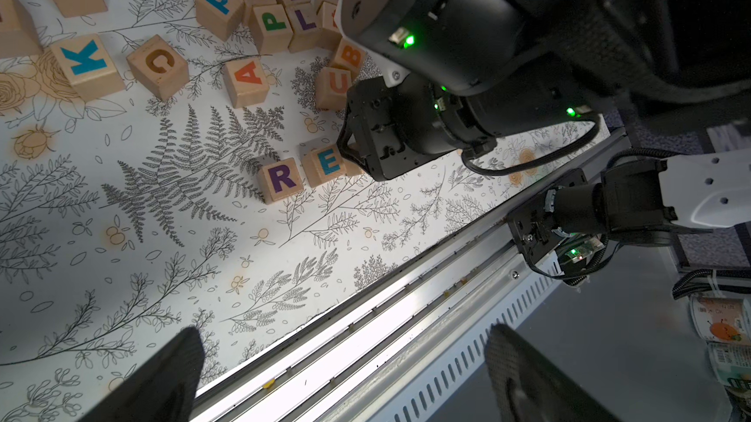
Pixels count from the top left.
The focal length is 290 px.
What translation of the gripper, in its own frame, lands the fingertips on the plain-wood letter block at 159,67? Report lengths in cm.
13.9cm left, 5.4cm up and 17.0cm forward in the gripper frame.
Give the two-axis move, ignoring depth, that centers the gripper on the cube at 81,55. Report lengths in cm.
18.1cm left and 6.4cm up.
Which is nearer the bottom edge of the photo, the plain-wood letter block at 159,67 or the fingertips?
The fingertips are closer to the bottom edge than the plain-wood letter block at 159,67.
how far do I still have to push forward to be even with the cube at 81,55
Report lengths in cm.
Roughly 15.4cm.
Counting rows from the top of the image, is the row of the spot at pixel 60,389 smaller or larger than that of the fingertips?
The row number is larger for the spot at pixel 60,389.
